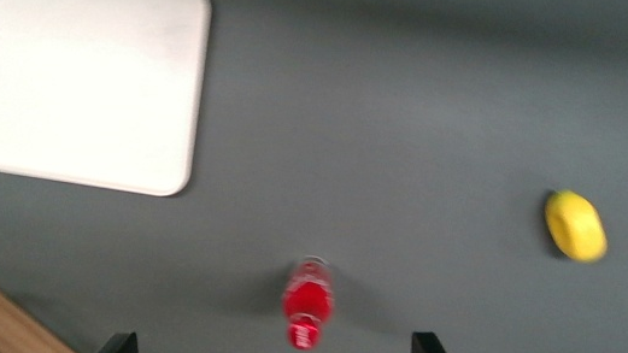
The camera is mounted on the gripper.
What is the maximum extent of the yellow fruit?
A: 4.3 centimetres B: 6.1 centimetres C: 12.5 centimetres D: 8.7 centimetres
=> D
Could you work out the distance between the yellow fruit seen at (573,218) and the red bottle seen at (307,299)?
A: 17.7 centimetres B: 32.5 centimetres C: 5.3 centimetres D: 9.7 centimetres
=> B
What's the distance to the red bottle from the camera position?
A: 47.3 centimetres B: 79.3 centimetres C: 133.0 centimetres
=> A
